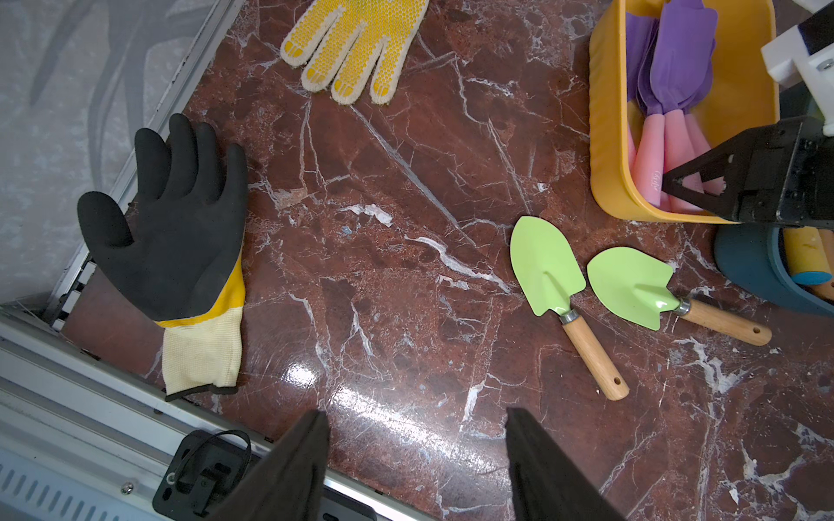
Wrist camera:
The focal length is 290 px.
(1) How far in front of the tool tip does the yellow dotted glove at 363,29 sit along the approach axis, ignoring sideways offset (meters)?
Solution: approximately 0.320 m
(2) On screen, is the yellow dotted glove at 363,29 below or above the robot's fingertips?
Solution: above
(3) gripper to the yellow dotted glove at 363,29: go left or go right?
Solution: left
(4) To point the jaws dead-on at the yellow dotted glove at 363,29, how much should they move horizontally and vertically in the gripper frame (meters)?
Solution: 0.055 m to the left, 0.152 m up
